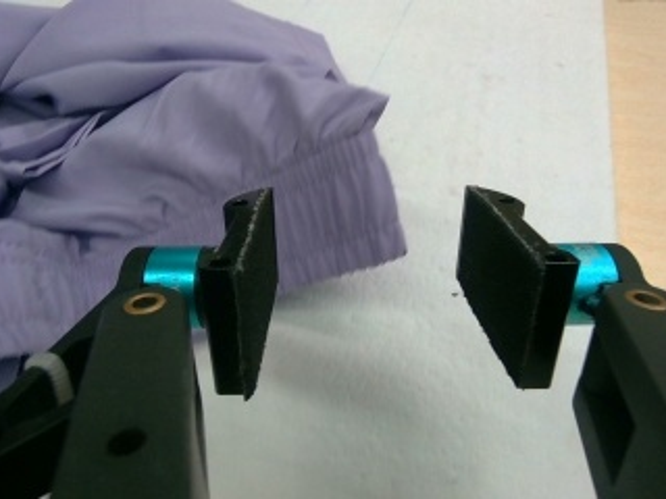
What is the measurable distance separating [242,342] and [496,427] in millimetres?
91

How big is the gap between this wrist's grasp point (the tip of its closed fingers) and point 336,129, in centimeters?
5.1

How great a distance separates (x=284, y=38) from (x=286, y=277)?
0.122m

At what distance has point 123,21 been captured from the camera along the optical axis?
0.621ft

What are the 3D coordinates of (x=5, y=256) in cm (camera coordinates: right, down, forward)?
(-10.8, 0.2, 14.7)

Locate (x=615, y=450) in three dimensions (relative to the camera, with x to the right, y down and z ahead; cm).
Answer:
(4.2, 3.0, 6.8)

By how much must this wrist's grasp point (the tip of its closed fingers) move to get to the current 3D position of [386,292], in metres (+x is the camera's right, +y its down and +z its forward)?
(0.011, 0.009, 0.052)

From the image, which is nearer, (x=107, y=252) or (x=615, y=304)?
(x=615, y=304)

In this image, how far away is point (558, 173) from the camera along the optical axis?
0.656ft

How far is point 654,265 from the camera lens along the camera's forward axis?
0.615ft

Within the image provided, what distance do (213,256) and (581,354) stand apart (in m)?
0.124

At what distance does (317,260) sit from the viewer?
0.143 m

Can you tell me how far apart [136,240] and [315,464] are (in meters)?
0.102

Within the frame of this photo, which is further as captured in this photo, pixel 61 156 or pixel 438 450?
pixel 61 156

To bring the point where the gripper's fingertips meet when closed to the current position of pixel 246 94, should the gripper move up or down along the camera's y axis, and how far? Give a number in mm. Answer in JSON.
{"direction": "up", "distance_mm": 61}

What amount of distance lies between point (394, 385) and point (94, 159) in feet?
0.437

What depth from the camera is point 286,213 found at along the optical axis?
0.145 meters

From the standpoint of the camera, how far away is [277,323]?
0.159 m

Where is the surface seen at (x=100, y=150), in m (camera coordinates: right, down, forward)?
(-0.085, -0.036, 0.164)

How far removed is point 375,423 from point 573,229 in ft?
0.366

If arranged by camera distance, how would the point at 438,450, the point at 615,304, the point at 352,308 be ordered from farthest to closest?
the point at 352,308 → the point at 438,450 → the point at 615,304

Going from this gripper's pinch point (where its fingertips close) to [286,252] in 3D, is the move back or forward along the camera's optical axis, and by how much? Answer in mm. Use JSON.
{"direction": "forward", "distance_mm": 33}

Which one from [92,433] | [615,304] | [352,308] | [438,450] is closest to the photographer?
[92,433]

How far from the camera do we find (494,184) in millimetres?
197

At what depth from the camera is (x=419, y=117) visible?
23.1 centimetres

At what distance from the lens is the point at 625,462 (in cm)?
6.2
